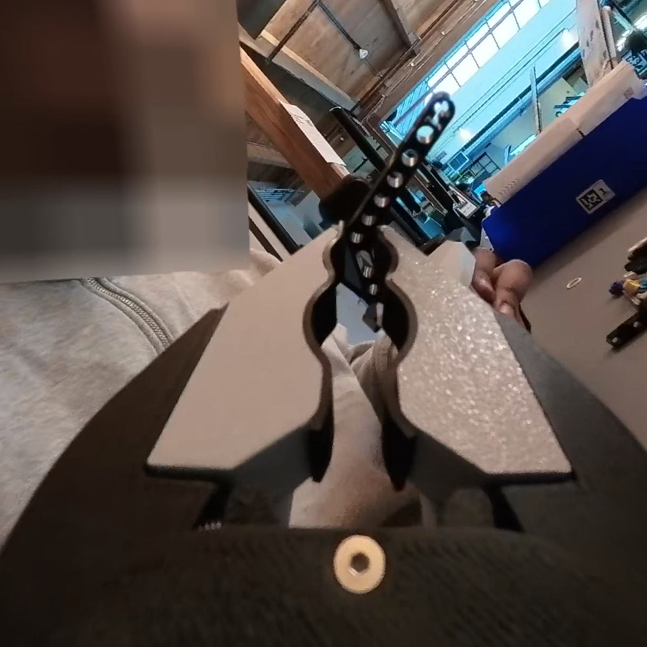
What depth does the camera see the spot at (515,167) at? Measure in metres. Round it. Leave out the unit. 0.56
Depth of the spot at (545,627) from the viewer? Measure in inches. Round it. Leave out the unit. 2
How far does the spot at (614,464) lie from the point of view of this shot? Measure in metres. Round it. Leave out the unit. 0.06
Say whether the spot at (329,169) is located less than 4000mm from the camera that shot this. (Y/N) Y
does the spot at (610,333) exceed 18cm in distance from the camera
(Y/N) Y
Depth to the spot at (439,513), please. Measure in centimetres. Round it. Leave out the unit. 8
